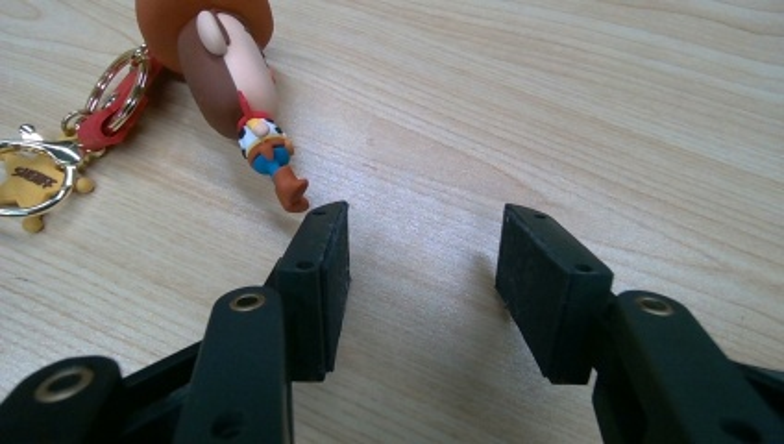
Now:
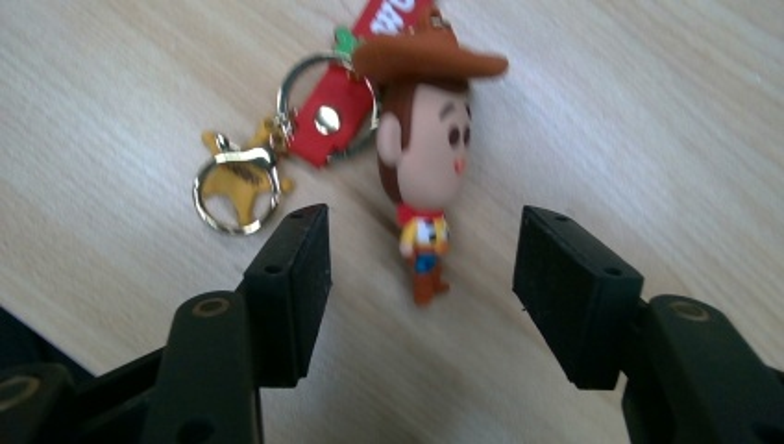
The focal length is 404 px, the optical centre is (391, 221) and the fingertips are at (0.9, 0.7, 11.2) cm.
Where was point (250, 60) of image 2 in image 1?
[48, 95]
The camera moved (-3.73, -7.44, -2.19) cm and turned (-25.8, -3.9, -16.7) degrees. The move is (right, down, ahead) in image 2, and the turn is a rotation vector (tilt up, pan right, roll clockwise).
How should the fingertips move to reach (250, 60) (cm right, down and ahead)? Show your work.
Same point in image 1: (48, 95)
Lens distortion: small
Corrected for the turn = (48, 95) rotated by (25.8, 3.9, 16.7) degrees = (73, -274)
Shift in y = -274 - 60 = -334 px
Pixels from centre = -274 - 221 = -495 px
Depth = (focal length * move down - pixels from centre * move ahead) / shift = (404 * (-7.44) - (-495) * (-2.19)) / (-334) = (-3005.76 - 1084.05) / (-334) = -4089.81 / (-334) = 12.2 cm
Right of the camera = (x - centre x) * depth / focal length = (250 - 391) * 12.2 / 404 = -4.3 cm
Down from the camera = (y - centre y) * depth / focal length = (60 - 221) * 12.2 / 404 = -4.9 cm
From the fingertips = (right, down, depth) - fingertips = (-4.3, -4.9, 12.2) - (0.9, 0.7, 11.2) = (-5.2, -5.6, 1.0) cm
Would closing now pinch that exact spot? no
